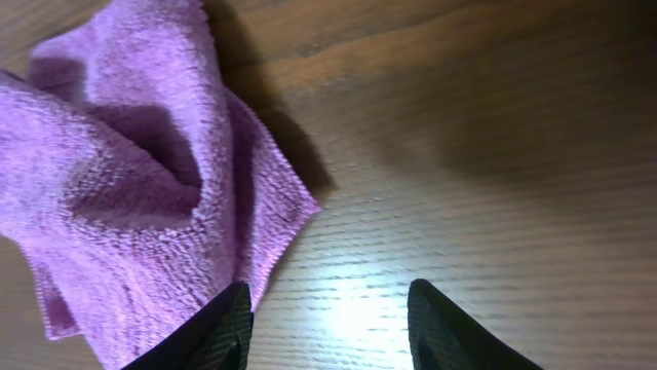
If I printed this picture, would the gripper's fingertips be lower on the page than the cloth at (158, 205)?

Yes.

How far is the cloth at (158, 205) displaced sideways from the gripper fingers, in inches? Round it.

3in left, roughly.

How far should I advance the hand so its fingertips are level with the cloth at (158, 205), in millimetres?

62mm.

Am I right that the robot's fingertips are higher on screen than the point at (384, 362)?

Yes.

